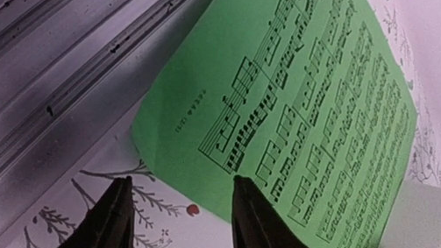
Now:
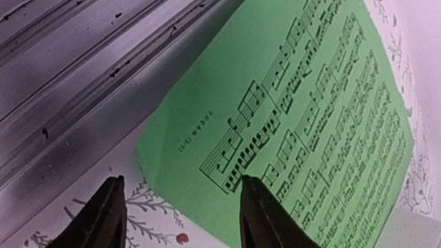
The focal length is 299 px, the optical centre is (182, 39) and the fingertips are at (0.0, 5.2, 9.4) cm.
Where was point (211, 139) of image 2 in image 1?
[208, 118]
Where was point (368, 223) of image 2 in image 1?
[378, 196]
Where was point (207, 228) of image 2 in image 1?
[211, 209]
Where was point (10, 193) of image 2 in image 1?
[16, 172]
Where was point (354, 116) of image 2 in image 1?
[353, 89]
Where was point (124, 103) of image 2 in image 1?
[126, 76]
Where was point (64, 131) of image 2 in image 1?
[69, 106]
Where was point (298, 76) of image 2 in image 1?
[291, 51]
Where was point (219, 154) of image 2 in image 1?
[217, 133]
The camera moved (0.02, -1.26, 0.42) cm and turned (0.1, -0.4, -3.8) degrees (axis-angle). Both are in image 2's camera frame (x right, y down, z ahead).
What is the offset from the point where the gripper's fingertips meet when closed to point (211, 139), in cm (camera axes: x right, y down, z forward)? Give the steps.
In image 1: (208, 118)
Lens distortion: too large to triangulate
Estimated depth ≈ 12.9 cm
Right of the camera ≈ 1.3 cm
Down from the camera ≈ 4.5 cm
From the fingertips = (right, down, depth) − fingertips = (1.3, 4.5, 12.9) − (0.0, 5.2, 9.4) = (1.3, -0.7, 3.5) cm
Between the fingers? no
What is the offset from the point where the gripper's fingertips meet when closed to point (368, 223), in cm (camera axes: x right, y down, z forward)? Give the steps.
In image 1: (378, 196)
Lens distortion: too large to triangulate
Estimated depth ≈ 20.2 cm
Right of the camera ≈ 17.1 cm
Down from the camera ≈ 16.8 cm
From the fingertips = (right, down, depth) − fingertips = (17.1, 16.8, 20.2) − (0.0, 5.2, 9.4) = (17.1, 11.6, 10.8) cm
Between the fingers? no
